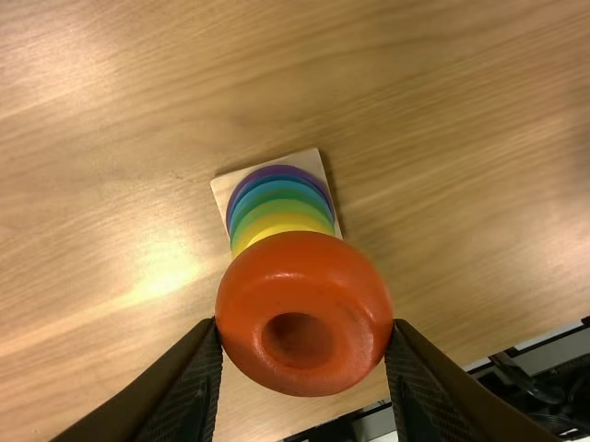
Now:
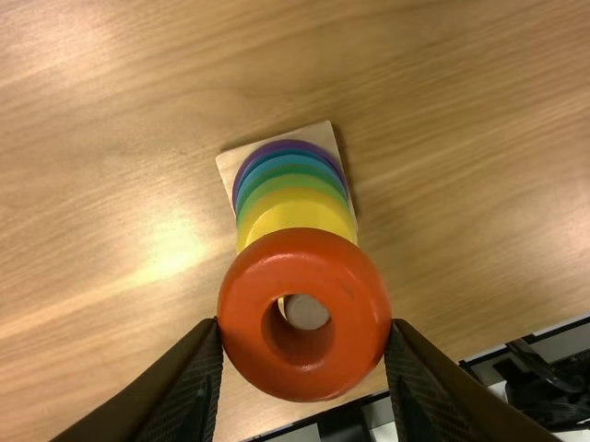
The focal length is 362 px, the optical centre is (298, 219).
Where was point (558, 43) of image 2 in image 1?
[524, 77]
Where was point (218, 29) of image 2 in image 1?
[213, 64]
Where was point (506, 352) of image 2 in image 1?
[490, 366]
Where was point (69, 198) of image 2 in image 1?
[69, 220]
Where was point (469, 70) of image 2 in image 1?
[446, 100]
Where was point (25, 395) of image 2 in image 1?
[18, 415]
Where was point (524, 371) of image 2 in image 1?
[506, 384]
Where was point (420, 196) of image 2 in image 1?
[403, 217]
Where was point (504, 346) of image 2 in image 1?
[488, 360]
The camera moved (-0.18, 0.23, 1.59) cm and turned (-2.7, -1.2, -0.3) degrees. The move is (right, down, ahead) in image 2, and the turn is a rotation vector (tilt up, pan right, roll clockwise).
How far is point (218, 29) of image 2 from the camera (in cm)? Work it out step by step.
Same point in image 1: (213, 64)
Lens distortion: small
Without the rotation = (213, 64) rotated by (2.7, 1.2, 0.3) degrees = (220, 44)
Shift in y = 44 - 29 = 15 px
Pixels from centre = 44 - 219 = -175 px
Depth = (focal length * move down - pixels from centre * move ahead) / shift = (362 * 0.23 - (-175) * 1.59) / 15 = (83.26 - (-278.25)) / 15 = 361.51 / 15 = 24.1 cm
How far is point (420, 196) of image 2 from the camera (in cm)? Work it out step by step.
Same point in image 1: (403, 217)
Lens distortion: small
Without the rotation = (403, 217) rotated by (2.7, 1.2, 0.3) degrees = (411, 200)
Shift in x = 411 - 420 = -9 px, too small to triangulate
Depth: about 28.6 cm
